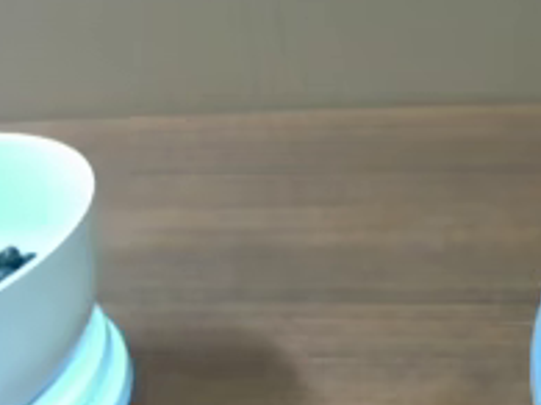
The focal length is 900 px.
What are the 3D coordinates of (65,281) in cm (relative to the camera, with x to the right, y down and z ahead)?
(-6.9, 2.7, 34.5)

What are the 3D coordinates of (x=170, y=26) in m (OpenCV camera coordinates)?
(-0.066, -0.124, 0.657)

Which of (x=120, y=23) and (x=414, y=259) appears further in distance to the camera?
(x=120, y=23)

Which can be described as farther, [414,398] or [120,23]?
[120,23]

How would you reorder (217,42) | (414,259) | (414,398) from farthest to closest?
(217,42) > (414,259) > (414,398)

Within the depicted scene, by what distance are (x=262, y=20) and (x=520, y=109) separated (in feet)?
0.620

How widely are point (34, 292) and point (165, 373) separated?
113 millimetres

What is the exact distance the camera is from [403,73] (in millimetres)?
624

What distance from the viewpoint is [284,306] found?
455 millimetres

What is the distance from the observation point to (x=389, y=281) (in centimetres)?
45.3

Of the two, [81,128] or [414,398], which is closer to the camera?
[414,398]

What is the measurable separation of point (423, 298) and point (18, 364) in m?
0.185

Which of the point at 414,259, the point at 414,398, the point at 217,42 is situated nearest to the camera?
the point at 414,398

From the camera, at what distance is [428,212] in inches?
19.83

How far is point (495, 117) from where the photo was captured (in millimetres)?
590

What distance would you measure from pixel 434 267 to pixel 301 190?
12.4cm

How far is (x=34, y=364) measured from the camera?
0.348m

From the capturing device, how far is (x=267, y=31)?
0.638m

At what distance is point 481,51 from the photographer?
1.965ft

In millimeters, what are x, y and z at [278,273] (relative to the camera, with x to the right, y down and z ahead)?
(7, 36, 481)

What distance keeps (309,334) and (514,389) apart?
0.104 metres

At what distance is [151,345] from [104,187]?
0.182m

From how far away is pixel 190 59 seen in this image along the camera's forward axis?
0.667 meters
